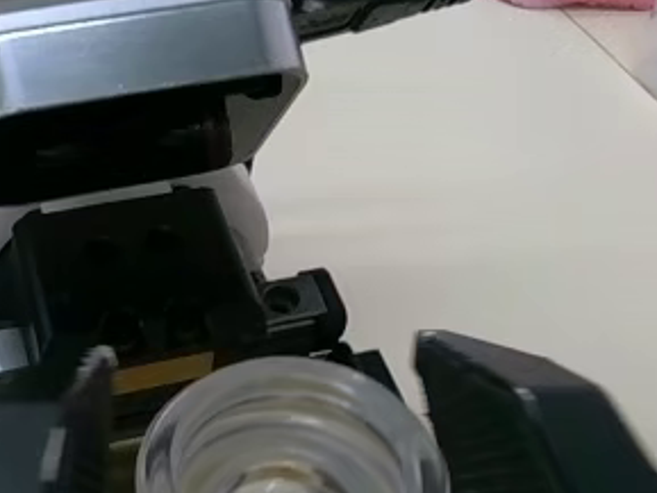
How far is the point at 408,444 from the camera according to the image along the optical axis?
0.094 meters

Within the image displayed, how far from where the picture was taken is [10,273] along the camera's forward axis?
0.458 feet

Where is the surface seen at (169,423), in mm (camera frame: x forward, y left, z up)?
(94, 17, -19)

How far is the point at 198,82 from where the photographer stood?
0.338ft

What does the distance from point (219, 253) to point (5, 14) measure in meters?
0.049

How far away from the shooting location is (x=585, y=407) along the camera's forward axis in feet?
0.251

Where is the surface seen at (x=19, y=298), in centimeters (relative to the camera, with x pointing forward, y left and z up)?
(13.2, 4.7, -0.8)

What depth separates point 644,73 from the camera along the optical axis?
497 mm

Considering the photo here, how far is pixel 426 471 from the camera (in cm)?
9.1

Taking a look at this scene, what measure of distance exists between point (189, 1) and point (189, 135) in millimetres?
24

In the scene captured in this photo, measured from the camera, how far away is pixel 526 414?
7.5 centimetres

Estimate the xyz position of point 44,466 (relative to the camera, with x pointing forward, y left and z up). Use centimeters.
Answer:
(6.4, 2.1, -1.7)

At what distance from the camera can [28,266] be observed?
0.412 ft

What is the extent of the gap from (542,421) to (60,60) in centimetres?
6.3

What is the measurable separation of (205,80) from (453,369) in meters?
0.043

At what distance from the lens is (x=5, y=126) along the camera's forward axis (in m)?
0.101
